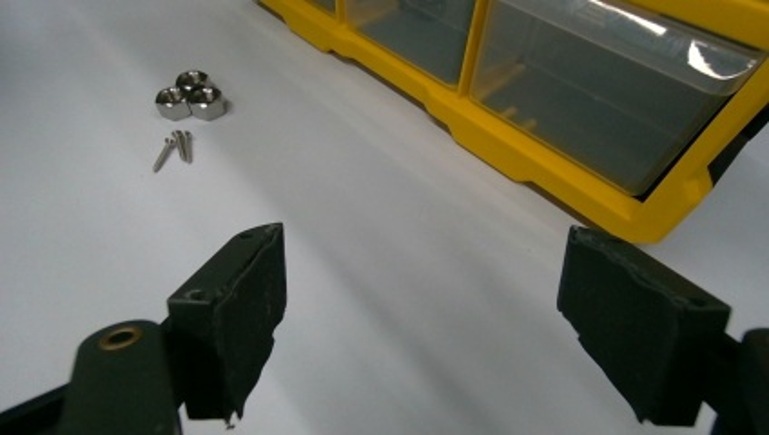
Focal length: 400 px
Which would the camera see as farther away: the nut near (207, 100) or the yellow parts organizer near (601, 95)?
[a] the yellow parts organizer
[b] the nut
b

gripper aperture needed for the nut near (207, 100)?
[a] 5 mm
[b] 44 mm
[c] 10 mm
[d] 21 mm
d

